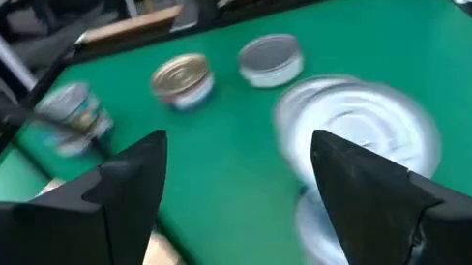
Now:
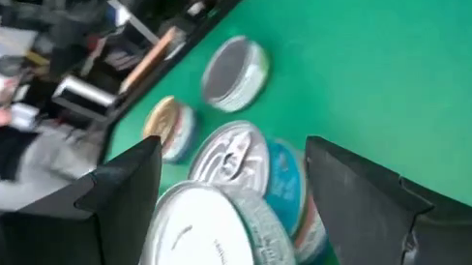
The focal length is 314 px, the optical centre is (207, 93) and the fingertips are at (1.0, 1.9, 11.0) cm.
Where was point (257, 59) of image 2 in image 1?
[302, 55]
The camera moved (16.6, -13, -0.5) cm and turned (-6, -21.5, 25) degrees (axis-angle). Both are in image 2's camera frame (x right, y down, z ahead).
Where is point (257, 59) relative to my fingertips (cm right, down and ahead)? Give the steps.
Same point in image 1: (302, 55)
Lens distortion: small
With the camera's turn undone = (302, 55) rotated by (6, 21.5, -25) degrees = (414, -65)
Parallax in x = 414 - 257 = 157 px
Pixels from centre = 414 - 207 = 207 px
Depth = (focal length · move right - pixels from centre · move ahead) / parallax = (314 · 16.6 - 207 · (-0.5)) / 157 = (5212.4 - (-103.5)) / 157 = 5315.9 / 157 = 33.9 cm
Right of the camera = (x - centre x) · depth / focal length = (257 - 207) · 33.9 / 314 = 5.4 cm
Down from the camera = (y - centre y) · depth / focal length = (59 - 93) · 33.9 / 314 = -3.7 cm
From the fingertips = (right, down, depth) - fingertips = (5.4, -3.7, 33.9) - (1.0, 1.9, 11.0) = (4.4, -5.6, 22.9) cm
Between the fingers? no
